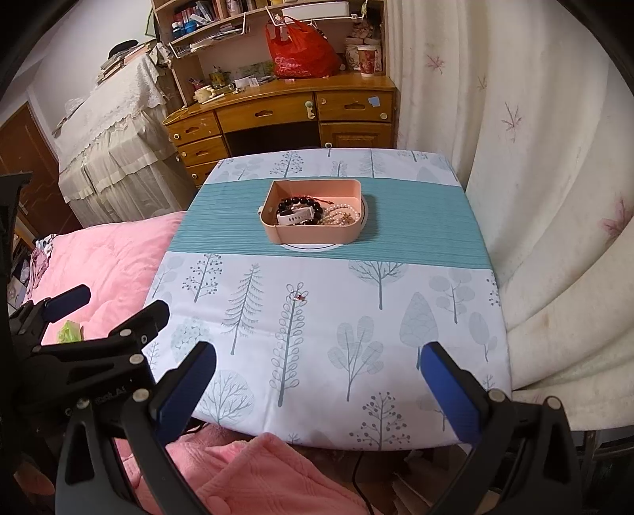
### Find the depth of point [497, 132].
27.8 cm

### Find the depth of point [487, 338].
29.5 cm

### Find the depth of point [321, 395].
29.3 cm

### Find the depth of point [299, 352].
32.8 cm

### Find the depth of point [391, 222].
43.4 cm

